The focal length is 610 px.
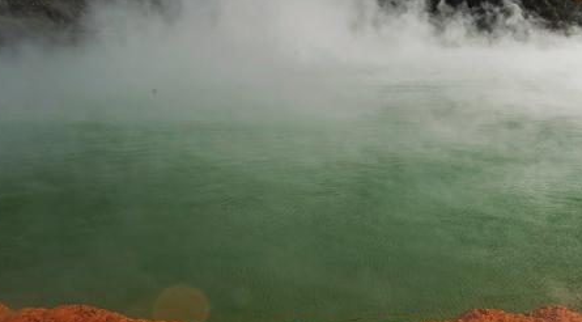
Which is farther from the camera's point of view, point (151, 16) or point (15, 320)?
point (151, 16)

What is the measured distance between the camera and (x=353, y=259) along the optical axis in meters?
5.85

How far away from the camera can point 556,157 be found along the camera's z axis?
8.71 metres

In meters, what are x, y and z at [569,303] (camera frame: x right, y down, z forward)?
(2.28, 1.16, 4.61)

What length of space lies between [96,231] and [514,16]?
143ft

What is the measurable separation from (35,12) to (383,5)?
21136 millimetres

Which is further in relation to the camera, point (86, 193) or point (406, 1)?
point (406, 1)

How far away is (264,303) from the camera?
17.2 feet

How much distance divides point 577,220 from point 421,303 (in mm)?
2447

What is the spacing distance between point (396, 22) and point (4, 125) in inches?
1244

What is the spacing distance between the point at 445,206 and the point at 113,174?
4.88 meters

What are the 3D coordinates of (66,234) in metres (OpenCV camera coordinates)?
(-2.30, 0.80, 7.15)

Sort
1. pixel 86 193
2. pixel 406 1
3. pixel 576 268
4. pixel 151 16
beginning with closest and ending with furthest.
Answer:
pixel 576 268 → pixel 86 193 → pixel 151 16 → pixel 406 1

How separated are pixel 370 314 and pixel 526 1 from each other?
46737 mm

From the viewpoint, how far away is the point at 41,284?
6.00 meters

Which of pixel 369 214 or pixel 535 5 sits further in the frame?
pixel 535 5

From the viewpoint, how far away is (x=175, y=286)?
5.68m

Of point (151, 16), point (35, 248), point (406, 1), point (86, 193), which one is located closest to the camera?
point (35, 248)

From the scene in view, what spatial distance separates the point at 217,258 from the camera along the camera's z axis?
6159 mm

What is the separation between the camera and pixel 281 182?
849 centimetres

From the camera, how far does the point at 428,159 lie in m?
9.06

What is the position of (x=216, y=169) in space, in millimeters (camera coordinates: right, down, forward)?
(-995, 131, 9335)

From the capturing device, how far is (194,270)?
5.95 m
